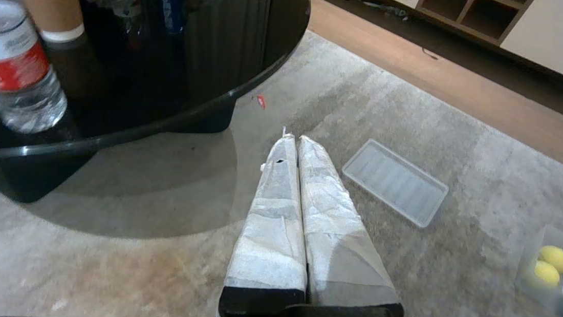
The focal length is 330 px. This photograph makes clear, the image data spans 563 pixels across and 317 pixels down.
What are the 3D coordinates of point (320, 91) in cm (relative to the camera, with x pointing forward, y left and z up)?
(118.9, -13.5, 23.6)

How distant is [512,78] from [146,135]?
1.568m

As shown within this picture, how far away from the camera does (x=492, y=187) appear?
1.018m

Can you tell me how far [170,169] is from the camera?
0.878 m

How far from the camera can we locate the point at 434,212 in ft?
3.008

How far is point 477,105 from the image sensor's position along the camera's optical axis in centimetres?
128.6

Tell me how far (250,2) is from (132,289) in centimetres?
62.4

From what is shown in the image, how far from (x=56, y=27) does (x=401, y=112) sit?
3.408 ft

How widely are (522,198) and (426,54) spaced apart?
0.747 m

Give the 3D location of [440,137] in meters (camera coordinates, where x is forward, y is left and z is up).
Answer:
(1.126, -0.527, 0.069)

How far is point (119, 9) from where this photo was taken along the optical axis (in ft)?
1.808

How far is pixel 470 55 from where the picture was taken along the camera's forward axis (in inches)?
59.58

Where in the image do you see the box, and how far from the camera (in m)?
(529, 254), 0.837 m

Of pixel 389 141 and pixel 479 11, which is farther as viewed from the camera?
pixel 479 11

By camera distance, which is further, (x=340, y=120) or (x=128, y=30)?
(x=340, y=120)

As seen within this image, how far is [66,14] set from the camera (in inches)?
17.65

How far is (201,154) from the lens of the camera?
36.49 inches

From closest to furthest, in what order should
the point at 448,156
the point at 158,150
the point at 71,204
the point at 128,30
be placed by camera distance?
the point at 128,30 → the point at 71,204 → the point at 158,150 → the point at 448,156
